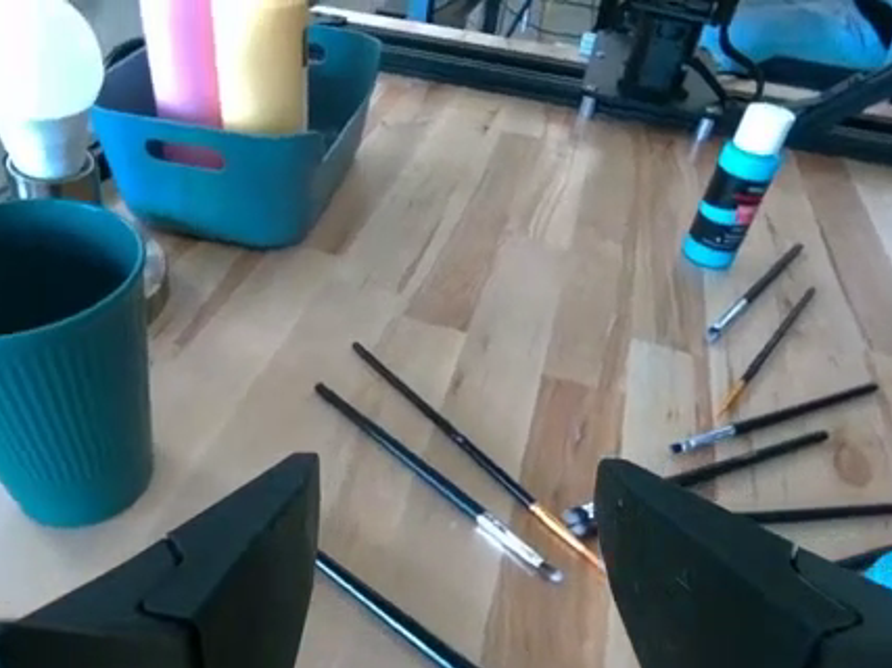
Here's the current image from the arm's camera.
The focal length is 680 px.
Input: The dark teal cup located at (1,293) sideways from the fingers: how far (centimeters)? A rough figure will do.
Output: Roughly 16 cm left.
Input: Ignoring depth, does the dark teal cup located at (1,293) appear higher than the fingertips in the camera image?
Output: Yes.
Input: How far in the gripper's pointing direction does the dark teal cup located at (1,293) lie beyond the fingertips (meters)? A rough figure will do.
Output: 0.15 m along the approach axis.
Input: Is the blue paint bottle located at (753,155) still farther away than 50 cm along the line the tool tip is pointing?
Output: no
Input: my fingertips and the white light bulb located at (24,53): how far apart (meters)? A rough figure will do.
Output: Looks like 0.27 m.
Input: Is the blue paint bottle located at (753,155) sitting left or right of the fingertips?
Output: Right!
